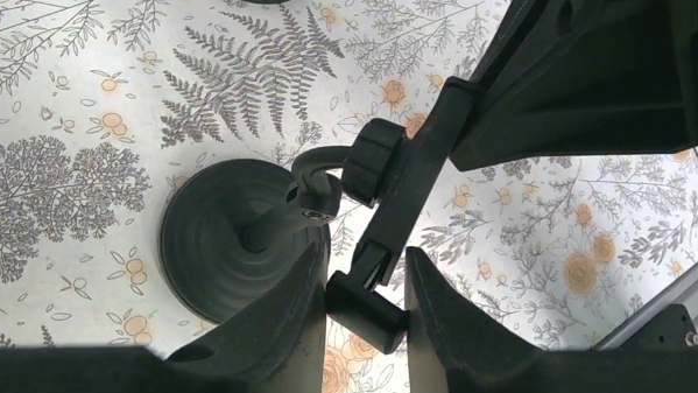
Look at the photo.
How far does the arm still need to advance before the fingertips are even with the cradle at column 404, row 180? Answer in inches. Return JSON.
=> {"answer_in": 0.6}
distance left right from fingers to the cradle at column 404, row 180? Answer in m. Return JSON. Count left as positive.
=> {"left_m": -0.011}
